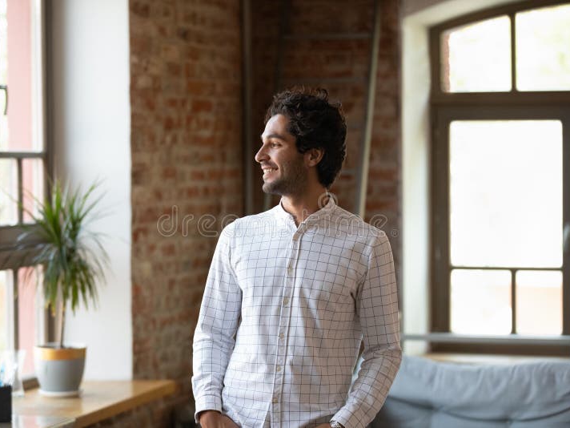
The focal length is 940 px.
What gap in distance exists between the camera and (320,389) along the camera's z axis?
2.42m

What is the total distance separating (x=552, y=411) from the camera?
3.54m

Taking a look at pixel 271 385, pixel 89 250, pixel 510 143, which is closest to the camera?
pixel 271 385

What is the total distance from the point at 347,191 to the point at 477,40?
4.22ft

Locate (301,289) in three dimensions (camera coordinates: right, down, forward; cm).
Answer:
(4, 20, 245)

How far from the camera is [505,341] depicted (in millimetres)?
4520

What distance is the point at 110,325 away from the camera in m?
4.45

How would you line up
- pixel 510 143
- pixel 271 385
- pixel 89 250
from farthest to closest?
pixel 510 143, pixel 89 250, pixel 271 385

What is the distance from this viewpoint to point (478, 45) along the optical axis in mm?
5755

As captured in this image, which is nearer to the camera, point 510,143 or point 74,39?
point 74,39

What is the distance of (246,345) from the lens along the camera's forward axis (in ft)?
8.09

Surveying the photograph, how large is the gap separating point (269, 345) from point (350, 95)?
321 cm

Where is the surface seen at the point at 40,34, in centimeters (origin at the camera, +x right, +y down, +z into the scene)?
(-116, -85, 444)

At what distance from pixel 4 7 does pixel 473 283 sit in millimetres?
3232

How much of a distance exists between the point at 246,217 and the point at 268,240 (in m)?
0.15

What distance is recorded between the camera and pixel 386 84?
545cm

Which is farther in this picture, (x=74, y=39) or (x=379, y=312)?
(x=74, y=39)

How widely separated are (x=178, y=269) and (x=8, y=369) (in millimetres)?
1312

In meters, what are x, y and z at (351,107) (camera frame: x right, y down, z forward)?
(0.39, -0.62, 5.45)

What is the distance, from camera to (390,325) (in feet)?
8.09

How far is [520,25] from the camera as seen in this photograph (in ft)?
18.7

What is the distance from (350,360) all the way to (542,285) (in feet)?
11.5
